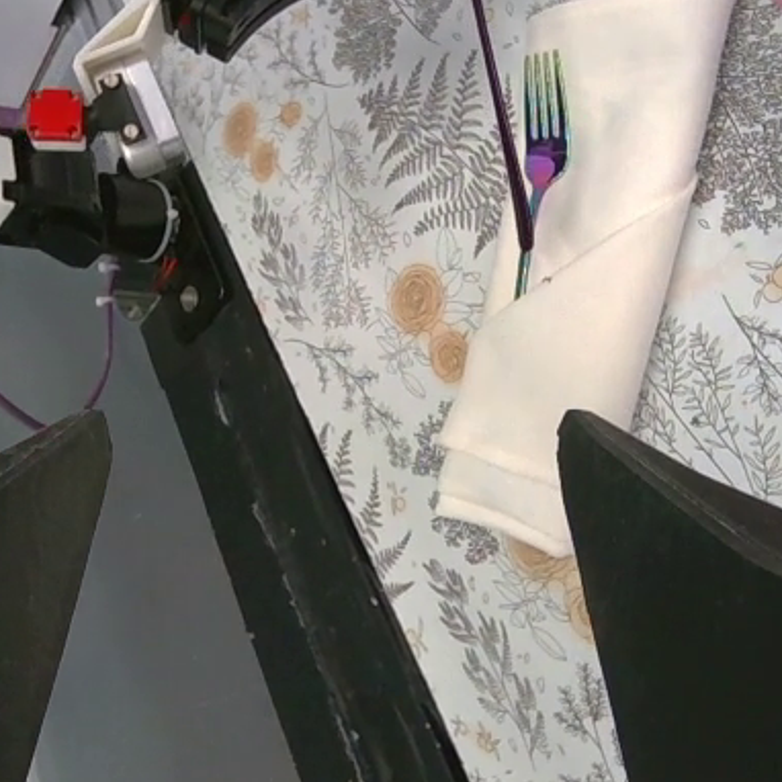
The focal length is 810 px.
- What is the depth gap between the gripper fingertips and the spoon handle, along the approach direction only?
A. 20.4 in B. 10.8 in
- B
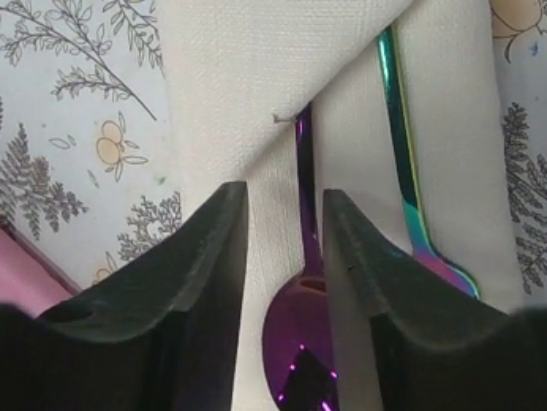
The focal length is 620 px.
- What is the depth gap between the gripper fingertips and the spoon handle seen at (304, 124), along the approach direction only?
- 0.6 in.
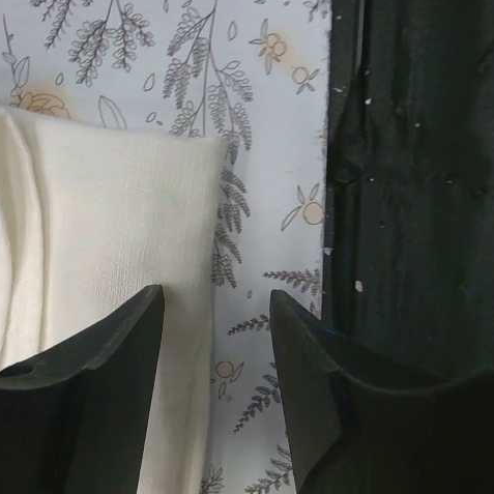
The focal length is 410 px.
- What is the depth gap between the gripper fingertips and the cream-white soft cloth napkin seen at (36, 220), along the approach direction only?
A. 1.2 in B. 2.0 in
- A
